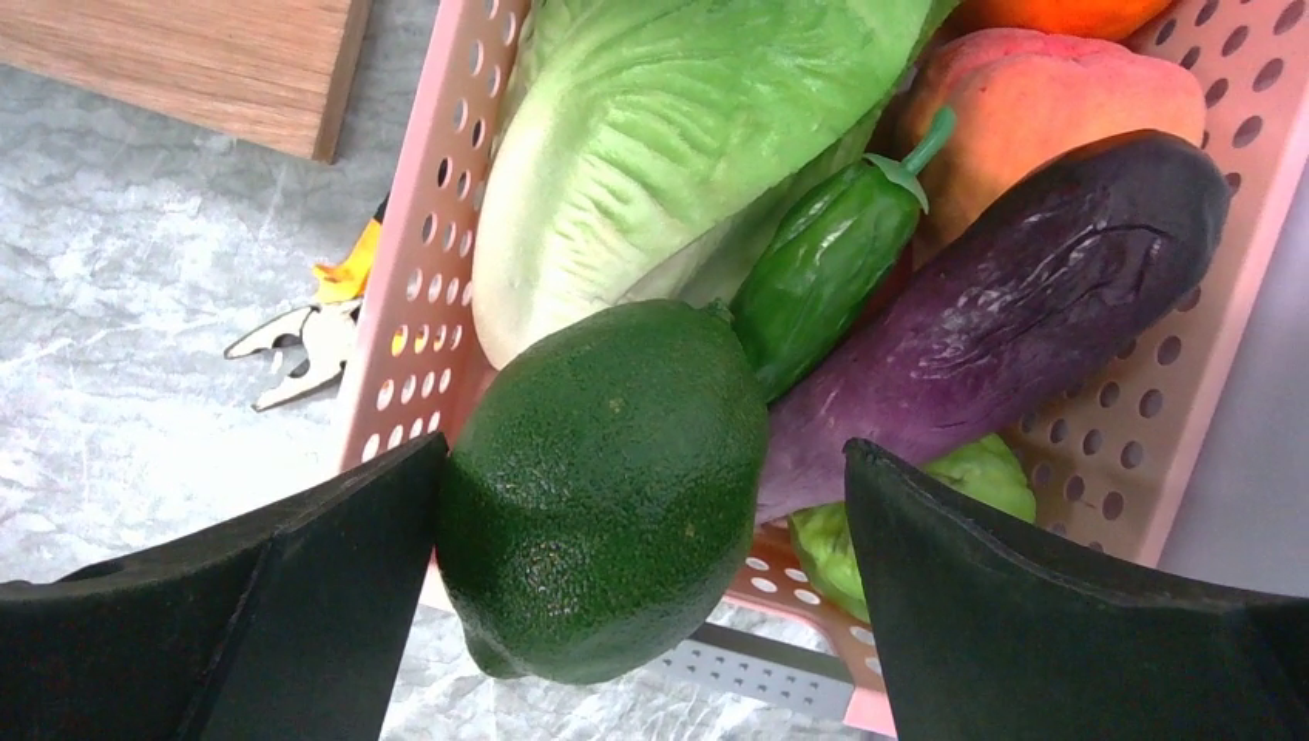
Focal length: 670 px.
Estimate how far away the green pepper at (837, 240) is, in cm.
16.6
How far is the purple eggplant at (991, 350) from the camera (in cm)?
15.5
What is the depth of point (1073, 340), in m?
0.145
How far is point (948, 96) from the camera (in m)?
0.184
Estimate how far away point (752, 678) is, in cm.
17.3
